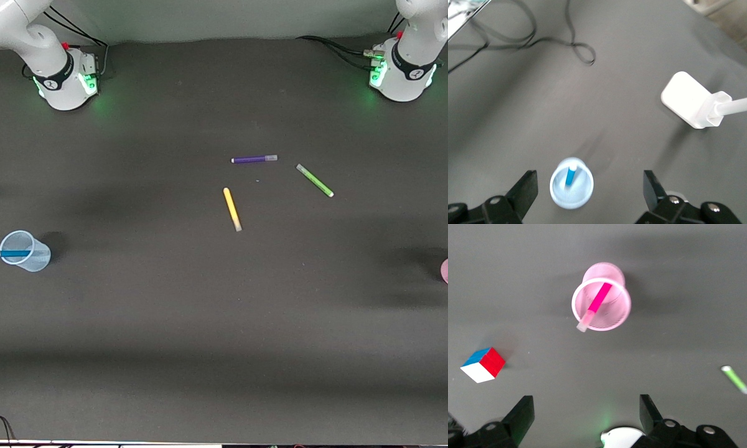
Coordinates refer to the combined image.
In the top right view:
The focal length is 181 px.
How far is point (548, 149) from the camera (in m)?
0.47
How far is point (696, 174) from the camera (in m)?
0.54
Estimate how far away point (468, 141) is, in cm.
44.0
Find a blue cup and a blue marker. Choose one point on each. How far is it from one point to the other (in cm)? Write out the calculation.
Blue cup: pixel (583, 194), depth ≈ 40.0 cm
Blue marker: pixel (571, 176), depth ≈ 39.1 cm
Offset across the image ≈ 5.1 cm
Depth offset = 40.0 − 39.1 = 0.9 cm
Straight-line distance = √(offset across the image² + depth offset²) = √(5.1² + 0.9²) = 5.2 cm
